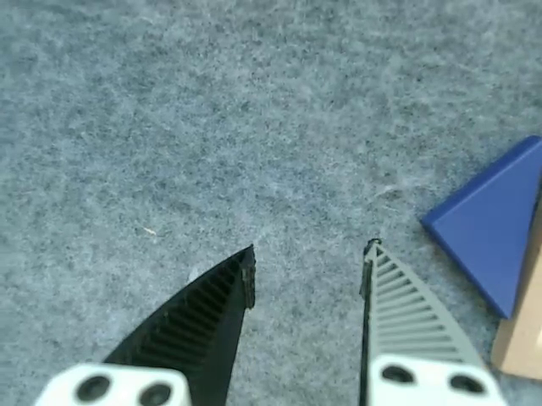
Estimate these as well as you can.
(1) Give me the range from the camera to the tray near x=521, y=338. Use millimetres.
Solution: About 137 mm from the camera.
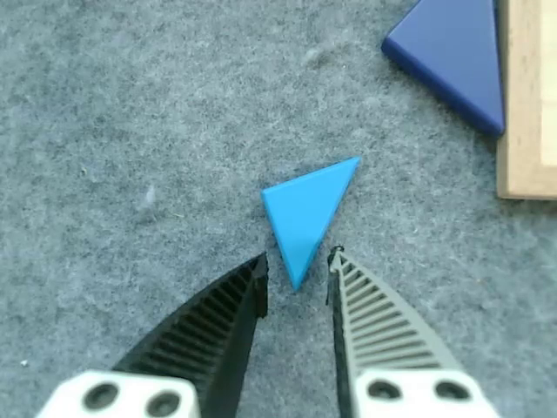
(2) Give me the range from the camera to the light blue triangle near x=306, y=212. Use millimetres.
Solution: About 127 mm from the camera.
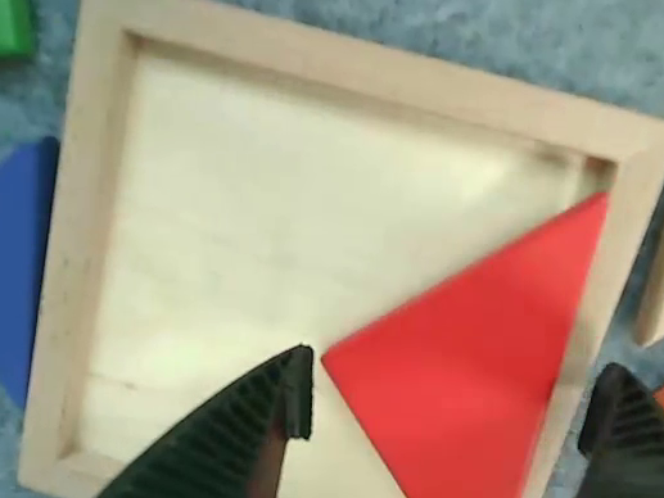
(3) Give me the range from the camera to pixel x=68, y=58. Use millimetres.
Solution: About 129 mm from the camera.
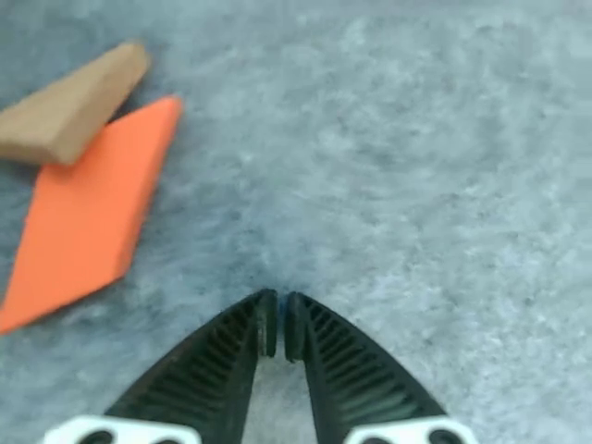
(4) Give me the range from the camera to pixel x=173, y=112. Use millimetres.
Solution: About 102 mm from the camera.
